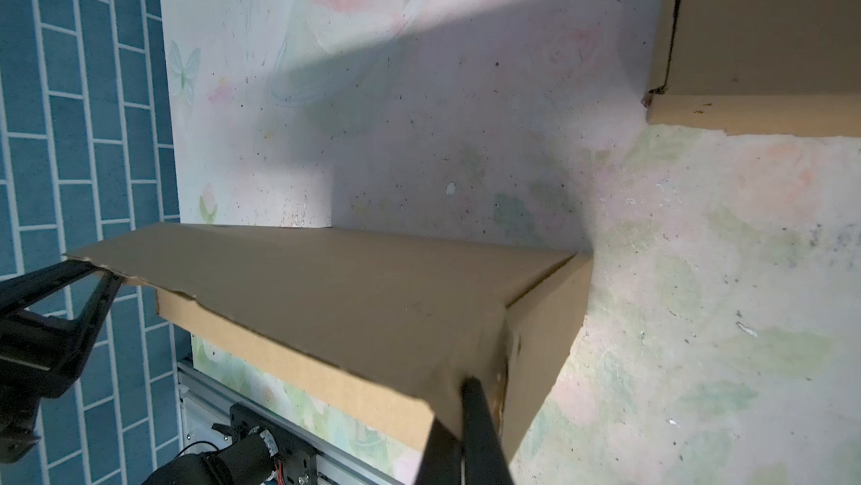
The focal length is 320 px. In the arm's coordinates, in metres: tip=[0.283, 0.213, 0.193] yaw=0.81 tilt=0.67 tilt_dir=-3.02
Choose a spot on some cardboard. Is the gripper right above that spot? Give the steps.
Cardboard: pixel (784, 30)
Spot straight below the gripper: (579, 266)
Error right in the image ≈ 0.096 m
Error up in the image ≈ 0.124 m
Image right, in the arm's axes = (cos(yaw), sin(yaw)) = (cos(0.81), sin(0.81)) = (0.689, 0.724)
Image up, in the arm's axes = (-sin(yaw), cos(yaw)) = (-0.724, 0.689)
Move = error right × image right + error up × image up = 0.096 × (0.689, 0.724) + 0.124 × (-0.724, 0.689) = (-0.024, 0.155) m
Target = tip + move = (0.283, 0.213) + (-0.024, 0.155) = (0.259, 0.368) m
Length of the move = √((-0.024)² + 0.155²) = 0.157 m
Lined up (within 0.02 m)? 0.157 ≥ 0.02, so no
